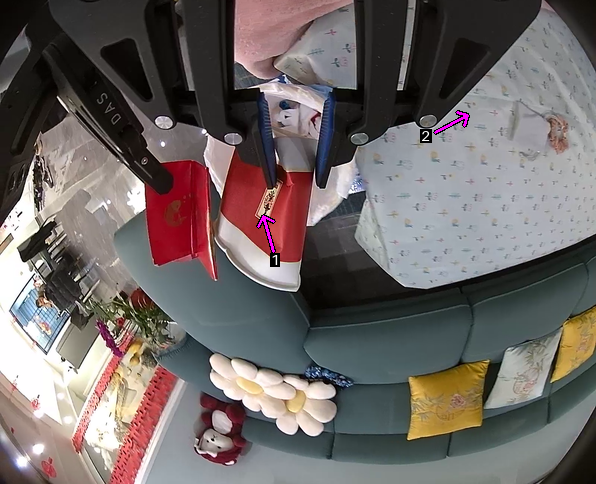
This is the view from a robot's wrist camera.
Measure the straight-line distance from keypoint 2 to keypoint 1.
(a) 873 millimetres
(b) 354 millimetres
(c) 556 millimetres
b
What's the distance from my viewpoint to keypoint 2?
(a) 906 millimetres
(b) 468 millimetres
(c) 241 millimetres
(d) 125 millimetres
c
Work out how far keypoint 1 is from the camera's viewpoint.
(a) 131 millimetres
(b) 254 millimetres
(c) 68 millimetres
a
